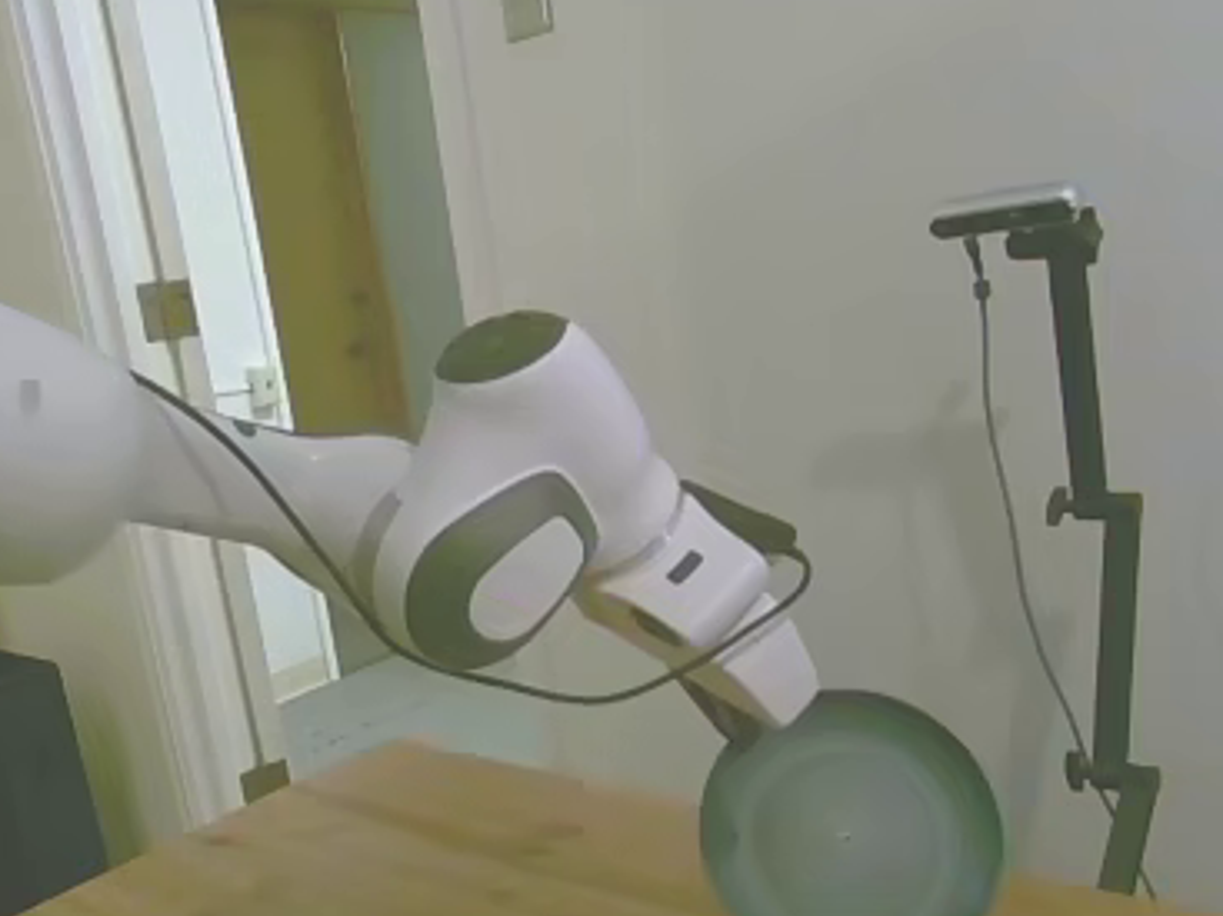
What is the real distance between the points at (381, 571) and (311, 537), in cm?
7.3
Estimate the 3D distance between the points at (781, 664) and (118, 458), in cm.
36.1
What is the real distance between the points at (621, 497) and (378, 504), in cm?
12.3
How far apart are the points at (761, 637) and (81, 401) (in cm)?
36.3
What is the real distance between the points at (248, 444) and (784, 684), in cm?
30.8
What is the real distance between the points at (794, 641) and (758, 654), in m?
0.02
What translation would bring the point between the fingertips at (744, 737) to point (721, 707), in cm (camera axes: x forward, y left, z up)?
-5.2, 2.1, 2.4
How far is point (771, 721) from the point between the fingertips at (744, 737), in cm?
15.1
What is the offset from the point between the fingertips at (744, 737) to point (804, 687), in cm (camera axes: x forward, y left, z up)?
-14.4, -1.5, 4.3
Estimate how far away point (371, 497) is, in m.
0.66
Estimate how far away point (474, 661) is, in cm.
63.9
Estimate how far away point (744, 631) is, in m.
0.69
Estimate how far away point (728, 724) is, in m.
0.82
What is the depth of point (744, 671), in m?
0.69
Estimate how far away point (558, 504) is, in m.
0.63
